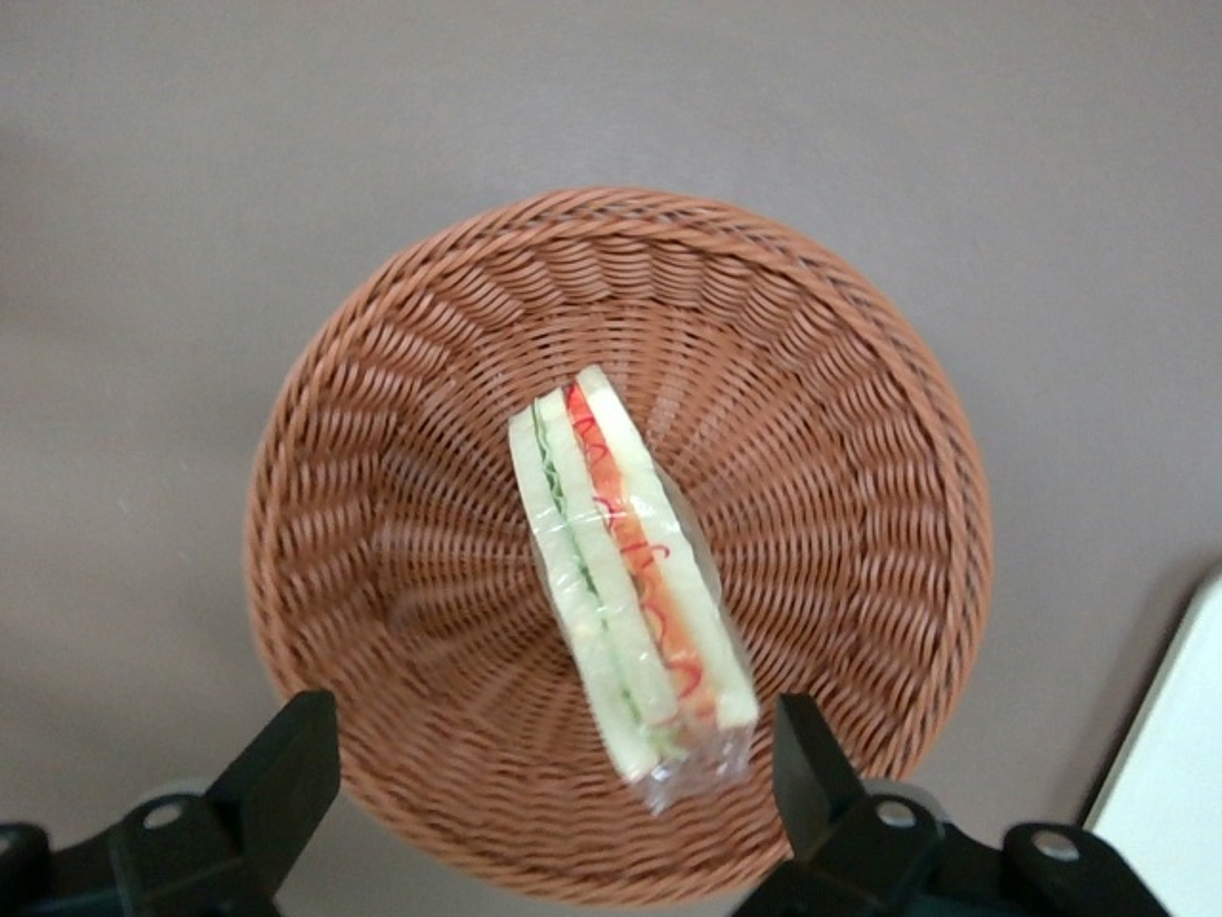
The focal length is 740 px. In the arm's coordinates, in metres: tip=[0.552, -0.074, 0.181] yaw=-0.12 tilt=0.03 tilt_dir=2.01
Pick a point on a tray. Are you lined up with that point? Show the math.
Tray: pixel (1169, 788)
Where the gripper would land: (583, 588)
Gap right in the picture ~ 0.279 m
Gap up in the picture ~ -0.133 m
Picture right, in the arm's axes = (cos(yaw), sin(yaw)) = (cos(-0.12), sin(-0.12)) = (0.993, -0.120)
Picture up, in the arm's axes = (-sin(yaw), cos(yaw)) = (0.120, 0.993)
Move = gap right * picture right + gap up * picture up = 0.279 * (0.993, -0.120) + (-0.133) * (0.120, 0.993) = (0.261, -0.166) m
Goal = tip + move = (0.552, -0.074) + (0.261, -0.166) = (0.813, -0.240) m
Distance to move = sqrt(0.261**2 + (-0.166)**2) = 0.309 m
Lined up (within 0.02 m)? 0.309 >= 0.02, so no
